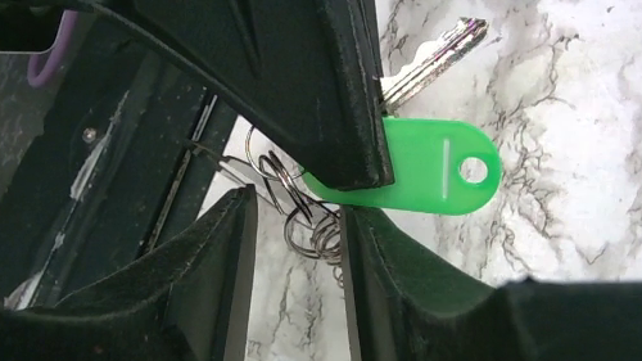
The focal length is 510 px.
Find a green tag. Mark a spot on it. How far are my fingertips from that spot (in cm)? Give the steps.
Where the fingertips would meet: pixel (296, 201), depth ≈ 14.9 cm
Green tag: pixel (430, 150), depth ≈ 11.2 cm
Forward = object depth - fingertip depth = 11.2 - 14.9 = -3.7 cm
Right of the fingertips ≈ 3.1 cm
Down from the fingertips ≈ -1.6 cm
Total distance = √(forward² + right² + down²) = √((-3.7)² + 3.1² + (-1.6)²) = 5.1 cm
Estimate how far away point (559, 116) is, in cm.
33.5
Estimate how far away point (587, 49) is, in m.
0.350
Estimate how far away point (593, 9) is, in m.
0.360
